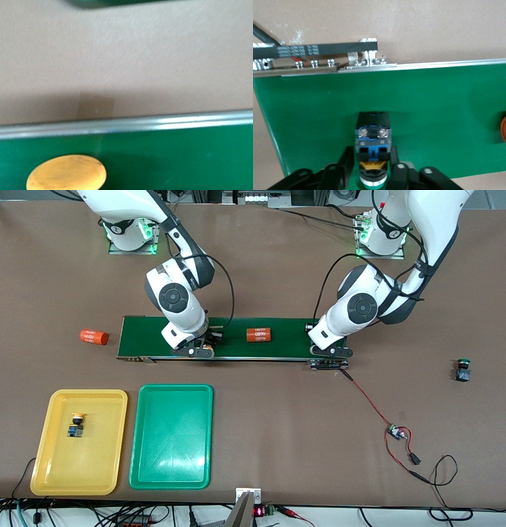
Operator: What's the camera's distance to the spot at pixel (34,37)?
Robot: The spot at pixel (34,37) sits about 8.1 inches away.
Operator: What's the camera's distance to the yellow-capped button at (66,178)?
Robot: The yellow-capped button at (66,178) sits about 4.9 inches away.
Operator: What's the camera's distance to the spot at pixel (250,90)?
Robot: The spot at pixel (250,90) sits about 8.7 inches away.
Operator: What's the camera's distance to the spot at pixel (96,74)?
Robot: The spot at pixel (96,74) sits about 8.4 inches away.
